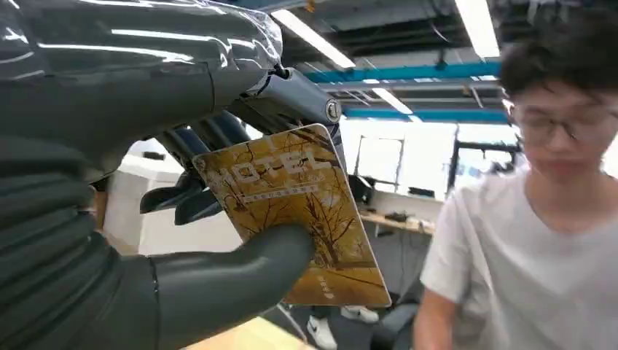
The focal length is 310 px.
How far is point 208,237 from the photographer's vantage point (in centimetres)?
53.5

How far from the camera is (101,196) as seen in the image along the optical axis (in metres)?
1.000

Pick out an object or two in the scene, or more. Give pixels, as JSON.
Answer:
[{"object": "golden-yellow plastic hotel key card", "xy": [299, 211]}]

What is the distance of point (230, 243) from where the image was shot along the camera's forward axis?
1.888 feet
